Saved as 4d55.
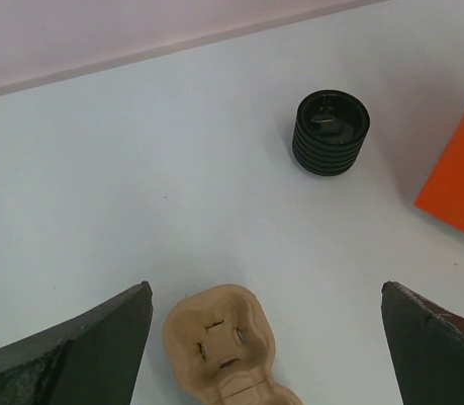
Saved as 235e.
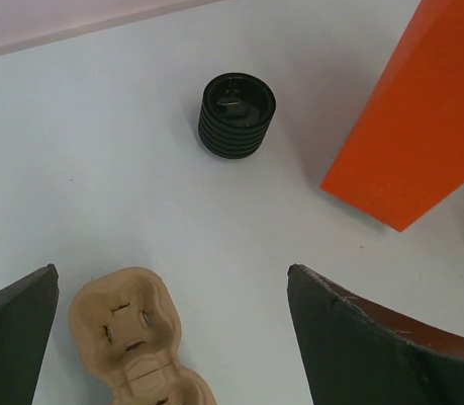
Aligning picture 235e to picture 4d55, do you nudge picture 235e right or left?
right
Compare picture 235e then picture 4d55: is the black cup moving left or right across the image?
right
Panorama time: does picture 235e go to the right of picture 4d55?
yes
